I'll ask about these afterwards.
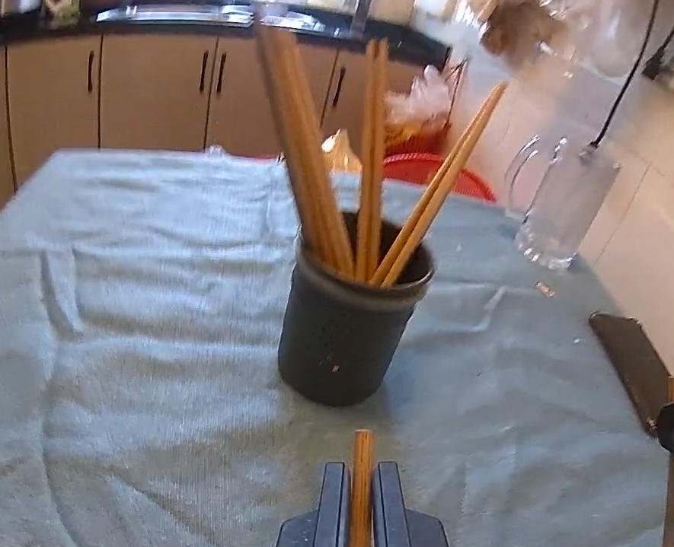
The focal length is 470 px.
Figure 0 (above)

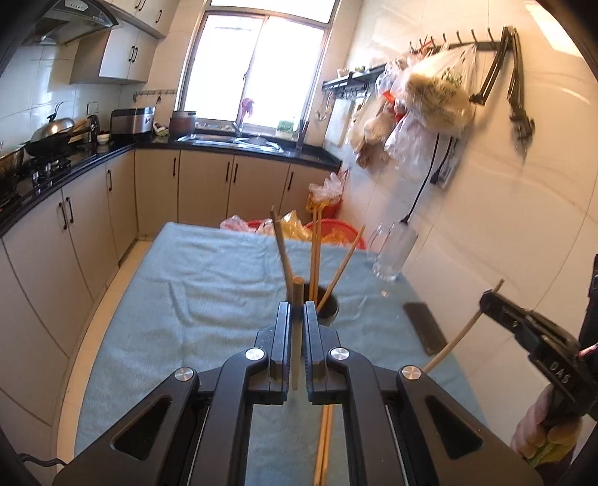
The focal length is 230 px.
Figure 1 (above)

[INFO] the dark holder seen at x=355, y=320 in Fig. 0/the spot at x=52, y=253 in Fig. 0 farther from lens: the spot at x=52, y=253 in Fig. 0
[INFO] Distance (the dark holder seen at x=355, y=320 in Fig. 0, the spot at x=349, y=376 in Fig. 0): 4.7 cm
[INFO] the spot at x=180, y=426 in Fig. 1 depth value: 4.5 cm
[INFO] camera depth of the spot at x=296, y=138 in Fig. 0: 26.1 cm
